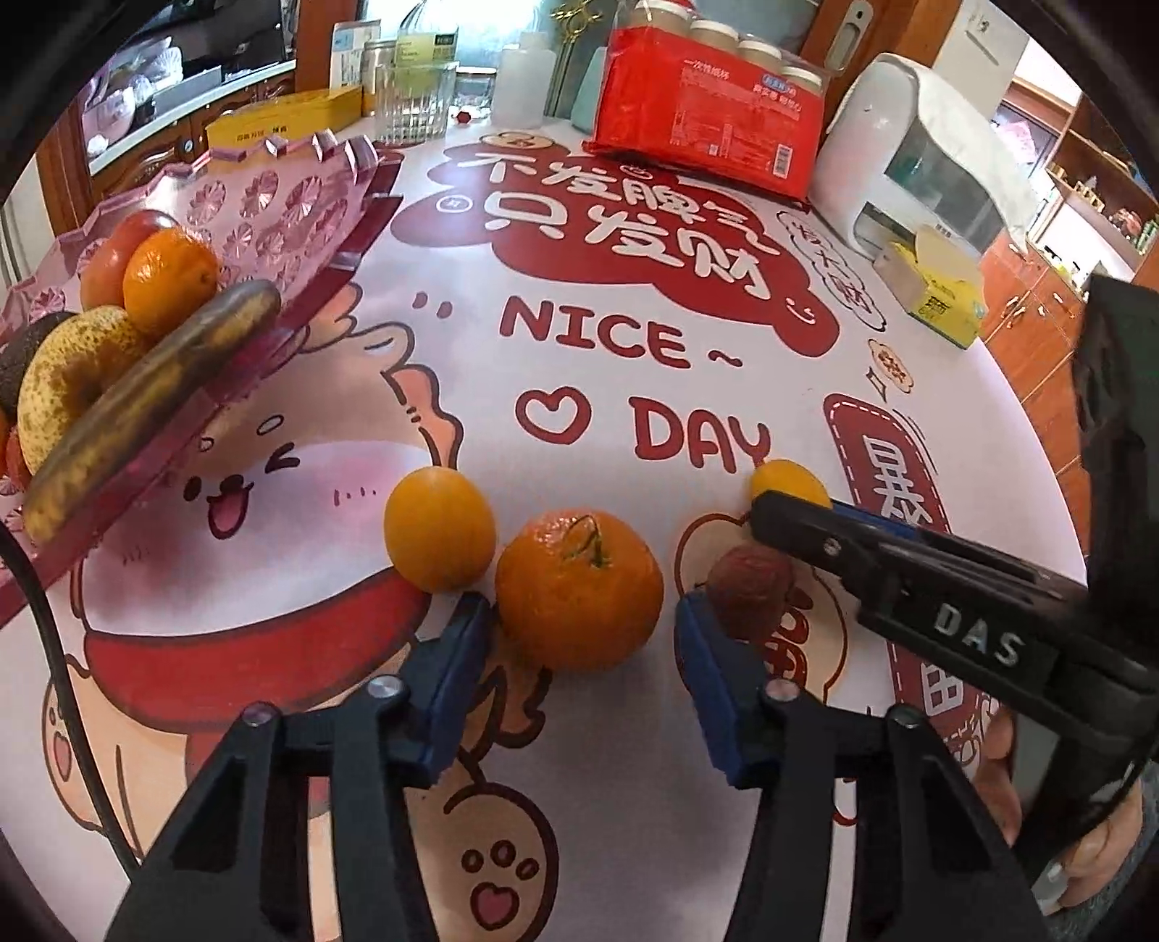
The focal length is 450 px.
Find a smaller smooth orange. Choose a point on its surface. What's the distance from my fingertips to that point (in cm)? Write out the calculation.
Where the fingertips would meet: at (576, 607), depth ≈ 13.1 cm
Smaller smooth orange: at (439, 528), depth ≈ 11.0 cm
Ahead = object depth - fingertip depth = 11.0 - 13.1 = -2.1 cm
Right of the fingertips ≈ -3.5 cm
Down from the fingertips ≈ -2.5 cm
Straight-line distance = √(ahead² + right² + down²) = √((-2.1)² + (-3.5)² + (-2.5)²) = 4.8 cm
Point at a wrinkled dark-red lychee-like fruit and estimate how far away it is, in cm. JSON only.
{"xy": [750, 591], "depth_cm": 12.4}
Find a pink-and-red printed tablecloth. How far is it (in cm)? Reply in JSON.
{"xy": [653, 218], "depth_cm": 29.4}
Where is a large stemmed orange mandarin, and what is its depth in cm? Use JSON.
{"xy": [580, 588], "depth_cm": 10.2}
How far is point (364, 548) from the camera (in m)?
0.13
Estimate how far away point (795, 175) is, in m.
0.38
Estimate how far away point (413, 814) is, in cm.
9.3
